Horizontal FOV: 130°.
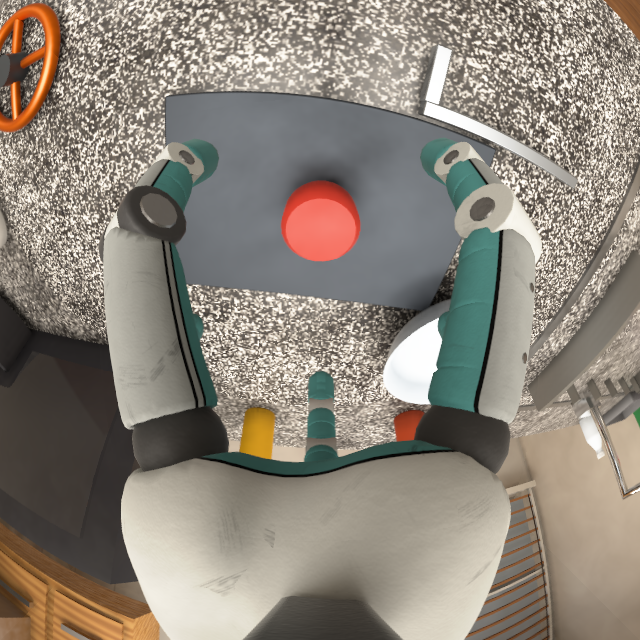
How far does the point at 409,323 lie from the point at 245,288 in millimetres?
168

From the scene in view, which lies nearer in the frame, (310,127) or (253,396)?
(310,127)

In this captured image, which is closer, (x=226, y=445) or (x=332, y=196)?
(x=226, y=445)

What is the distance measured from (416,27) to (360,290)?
24.0cm

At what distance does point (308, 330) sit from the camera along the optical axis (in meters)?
0.33

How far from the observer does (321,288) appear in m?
0.27

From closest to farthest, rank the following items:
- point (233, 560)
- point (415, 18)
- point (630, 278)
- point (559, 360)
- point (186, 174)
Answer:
point (233, 560) → point (186, 174) → point (415, 18) → point (630, 278) → point (559, 360)

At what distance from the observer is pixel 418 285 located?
26.3 cm

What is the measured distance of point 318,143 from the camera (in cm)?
17.5

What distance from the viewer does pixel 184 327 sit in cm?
4.9

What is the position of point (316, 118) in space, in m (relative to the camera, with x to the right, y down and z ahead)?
(-0.002, -0.140, 0.161)

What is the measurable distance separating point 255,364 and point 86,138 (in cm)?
33.8

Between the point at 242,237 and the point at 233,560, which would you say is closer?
the point at 233,560

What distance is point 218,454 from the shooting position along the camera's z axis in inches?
1.59

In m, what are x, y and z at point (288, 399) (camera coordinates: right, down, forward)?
(-0.050, 0.127, 0.436)

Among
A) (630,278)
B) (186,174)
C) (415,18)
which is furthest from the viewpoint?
(630,278)

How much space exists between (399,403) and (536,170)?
0.40 metres

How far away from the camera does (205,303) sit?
11.68 inches

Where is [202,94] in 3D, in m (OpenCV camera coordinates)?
(-0.083, -0.160, 0.142)

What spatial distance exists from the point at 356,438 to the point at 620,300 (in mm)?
556

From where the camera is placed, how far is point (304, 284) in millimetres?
263

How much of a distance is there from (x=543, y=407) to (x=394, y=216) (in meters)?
0.46

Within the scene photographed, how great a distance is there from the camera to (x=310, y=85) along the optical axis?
15.4 cm
